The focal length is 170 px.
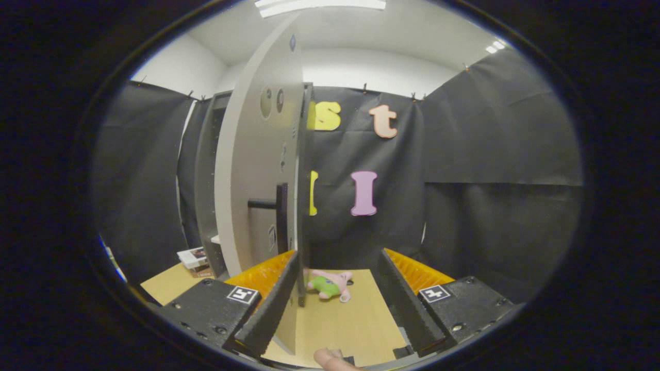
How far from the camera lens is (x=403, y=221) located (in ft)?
3.224

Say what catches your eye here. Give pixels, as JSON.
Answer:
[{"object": "grey shoe cabinet door", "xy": [252, 170]}, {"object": "wooden tabletop", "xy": [350, 319]}]

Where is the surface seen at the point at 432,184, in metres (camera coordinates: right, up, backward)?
(0.622, 0.020, -0.930)

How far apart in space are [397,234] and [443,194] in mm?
413

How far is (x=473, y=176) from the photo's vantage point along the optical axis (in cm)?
61.0

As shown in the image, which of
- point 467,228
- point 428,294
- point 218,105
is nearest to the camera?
point 428,294

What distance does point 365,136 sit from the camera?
0.974m

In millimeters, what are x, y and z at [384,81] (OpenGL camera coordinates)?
(394, 963, -1016)

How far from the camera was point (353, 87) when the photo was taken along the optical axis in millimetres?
1005

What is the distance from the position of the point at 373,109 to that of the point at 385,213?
779 mm

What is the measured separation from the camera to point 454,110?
2.158 feet

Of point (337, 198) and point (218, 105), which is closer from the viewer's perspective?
point (218, 105)

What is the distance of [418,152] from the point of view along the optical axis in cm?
96.7

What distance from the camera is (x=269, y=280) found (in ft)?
0.317

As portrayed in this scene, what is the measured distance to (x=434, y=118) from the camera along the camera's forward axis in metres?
0.842

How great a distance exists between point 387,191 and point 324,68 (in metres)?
1.218

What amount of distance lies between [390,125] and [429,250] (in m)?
0.990
